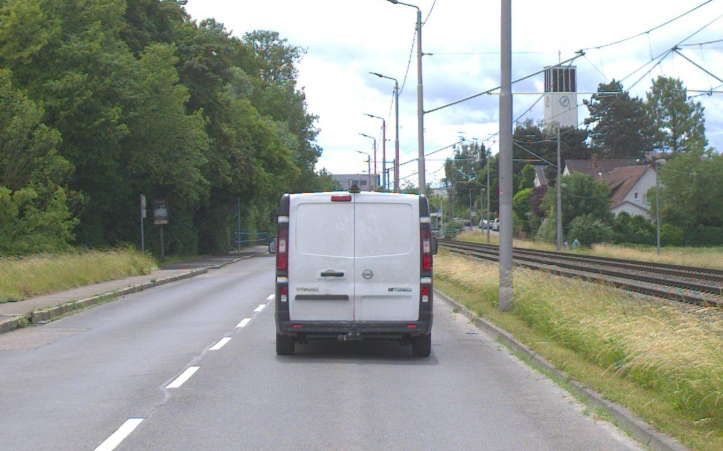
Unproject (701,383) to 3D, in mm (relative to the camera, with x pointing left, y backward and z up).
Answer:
(-2471, -14408, -1145)

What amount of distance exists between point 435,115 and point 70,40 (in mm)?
20765

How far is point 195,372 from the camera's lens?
20871 millimetres

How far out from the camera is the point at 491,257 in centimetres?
4045

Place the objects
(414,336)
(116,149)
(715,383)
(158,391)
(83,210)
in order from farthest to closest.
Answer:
(116,149), (83,210), (414,336), (158,391), (715,383)

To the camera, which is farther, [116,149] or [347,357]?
[116,149]

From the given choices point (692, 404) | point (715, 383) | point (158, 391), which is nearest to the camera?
point (715, 383)

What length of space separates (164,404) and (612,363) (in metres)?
6.13

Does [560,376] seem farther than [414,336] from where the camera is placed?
No

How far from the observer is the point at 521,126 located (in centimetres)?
3196

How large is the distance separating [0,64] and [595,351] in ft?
176

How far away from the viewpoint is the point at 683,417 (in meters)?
15.2

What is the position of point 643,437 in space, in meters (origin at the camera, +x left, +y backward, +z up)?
(-2.09, -14.66, -1.56)

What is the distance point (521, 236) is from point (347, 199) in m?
10.1

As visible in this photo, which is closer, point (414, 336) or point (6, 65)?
point (414, 336)

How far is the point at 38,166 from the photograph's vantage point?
75.3 m

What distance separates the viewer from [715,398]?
46.7 feet

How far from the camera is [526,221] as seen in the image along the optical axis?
1259 inches

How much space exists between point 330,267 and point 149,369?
92.9 inches

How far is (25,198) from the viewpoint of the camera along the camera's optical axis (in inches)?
2791

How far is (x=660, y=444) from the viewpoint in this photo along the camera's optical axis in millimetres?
14101

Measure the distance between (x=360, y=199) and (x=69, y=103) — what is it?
57415 millimetres

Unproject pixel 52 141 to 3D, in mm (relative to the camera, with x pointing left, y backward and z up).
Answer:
(12401, -79814, 3329)
